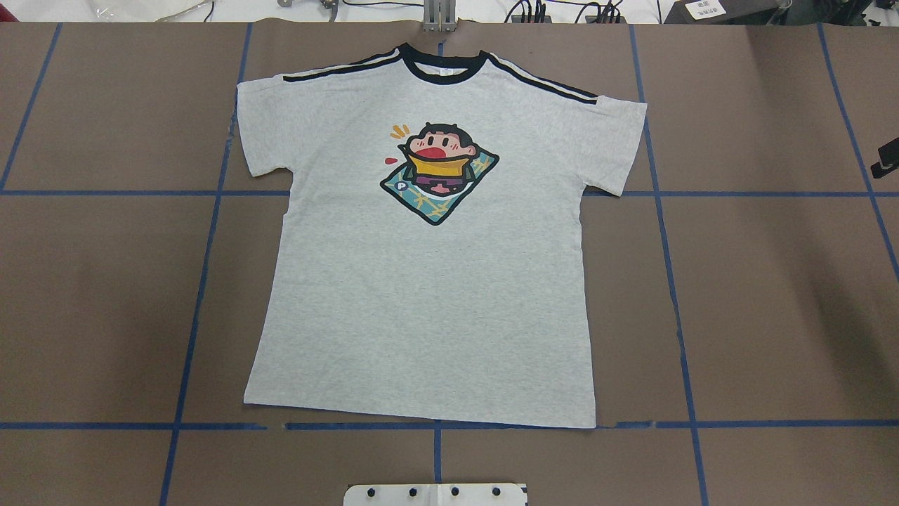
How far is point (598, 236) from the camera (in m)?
0.87
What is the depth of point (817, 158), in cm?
93.7
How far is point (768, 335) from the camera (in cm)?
81.8
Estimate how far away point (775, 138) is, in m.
0.95
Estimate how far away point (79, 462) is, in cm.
73.4
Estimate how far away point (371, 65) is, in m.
0.99
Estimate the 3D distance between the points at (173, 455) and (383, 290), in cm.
39.7
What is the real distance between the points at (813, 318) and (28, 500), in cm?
124.8
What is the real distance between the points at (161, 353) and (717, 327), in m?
0.91
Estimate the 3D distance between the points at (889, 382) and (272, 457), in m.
0.98
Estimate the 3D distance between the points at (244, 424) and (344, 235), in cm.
34.0
